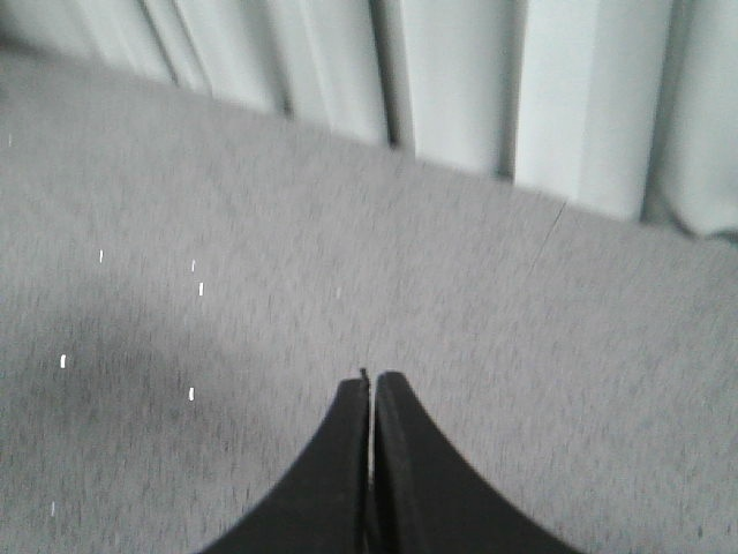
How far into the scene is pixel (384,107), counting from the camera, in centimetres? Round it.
65 centimetres.
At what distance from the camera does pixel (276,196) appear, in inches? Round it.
25 inches.
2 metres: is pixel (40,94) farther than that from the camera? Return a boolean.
False
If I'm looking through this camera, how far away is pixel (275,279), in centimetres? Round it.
56 centimetres.
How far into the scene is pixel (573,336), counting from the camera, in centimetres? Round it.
49 centimetres.
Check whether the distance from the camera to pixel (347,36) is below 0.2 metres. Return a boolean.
False
